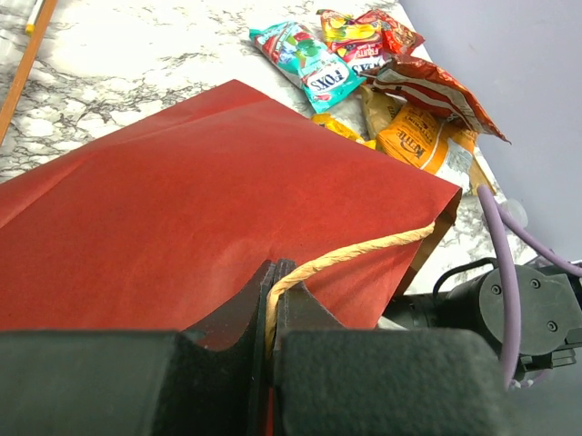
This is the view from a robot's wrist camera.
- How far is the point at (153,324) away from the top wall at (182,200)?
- 2.8 inches
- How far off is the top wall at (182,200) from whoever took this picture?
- 7.9 inches
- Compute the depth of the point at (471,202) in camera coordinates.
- 27.5 inches
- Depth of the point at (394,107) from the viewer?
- 23.9 inches
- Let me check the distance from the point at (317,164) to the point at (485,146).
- 29.9 inches
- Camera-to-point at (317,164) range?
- 8.2 inches
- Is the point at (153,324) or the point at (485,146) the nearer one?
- the point at (153,324)
